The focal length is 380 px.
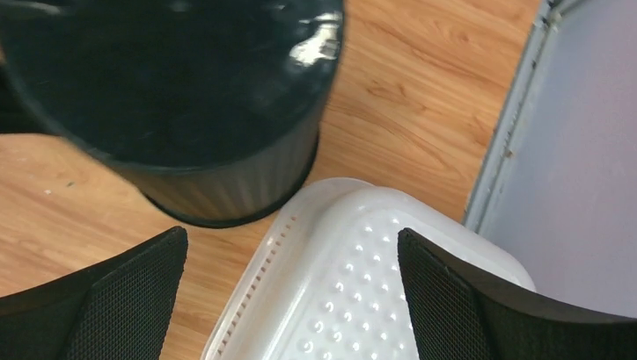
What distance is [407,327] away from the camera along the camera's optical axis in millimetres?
323

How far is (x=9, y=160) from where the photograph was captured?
42.2 cm

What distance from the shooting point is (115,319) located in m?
0.093

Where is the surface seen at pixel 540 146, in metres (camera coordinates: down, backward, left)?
(-0.046, -0.526, -0.304)

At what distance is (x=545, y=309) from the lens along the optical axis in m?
0.073

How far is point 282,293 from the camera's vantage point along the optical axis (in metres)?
0.320

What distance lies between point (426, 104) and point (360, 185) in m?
0.147

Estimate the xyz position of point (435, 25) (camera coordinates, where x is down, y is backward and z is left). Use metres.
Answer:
(-0.216, -0.533, -0.163)

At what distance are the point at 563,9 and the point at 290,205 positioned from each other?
51.2 centimetres

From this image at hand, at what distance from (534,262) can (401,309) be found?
21.9 cm

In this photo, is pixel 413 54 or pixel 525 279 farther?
pixel 413 54

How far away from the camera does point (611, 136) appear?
41.8 cm

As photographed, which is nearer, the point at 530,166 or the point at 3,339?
the point at 3,339

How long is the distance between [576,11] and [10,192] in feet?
2.621

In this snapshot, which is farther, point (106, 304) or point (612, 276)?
point (612, 276)

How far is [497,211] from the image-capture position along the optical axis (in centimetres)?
55.7

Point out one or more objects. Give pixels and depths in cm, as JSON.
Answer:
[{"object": "white basket", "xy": [351, 313], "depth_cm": 31.7}]

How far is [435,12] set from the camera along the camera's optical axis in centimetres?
53.5
